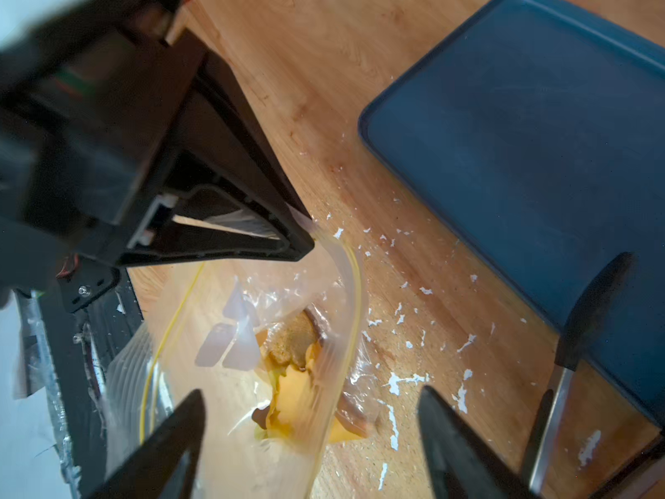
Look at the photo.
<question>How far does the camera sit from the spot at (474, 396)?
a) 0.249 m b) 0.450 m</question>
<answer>a) 0.249 m</answer>
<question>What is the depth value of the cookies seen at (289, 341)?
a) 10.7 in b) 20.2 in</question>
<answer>a) 10.7 in</answer>
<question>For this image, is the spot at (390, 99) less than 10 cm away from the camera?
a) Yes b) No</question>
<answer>b) No</answer>
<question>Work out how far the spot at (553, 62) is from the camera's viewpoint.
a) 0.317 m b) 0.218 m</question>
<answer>a) 0.317 m</answer>
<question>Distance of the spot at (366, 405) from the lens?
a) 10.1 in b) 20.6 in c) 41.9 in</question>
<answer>a) 10.1 in</answer>
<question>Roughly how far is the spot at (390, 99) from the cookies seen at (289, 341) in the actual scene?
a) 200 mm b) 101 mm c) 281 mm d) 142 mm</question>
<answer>c) 281 mm</answer>
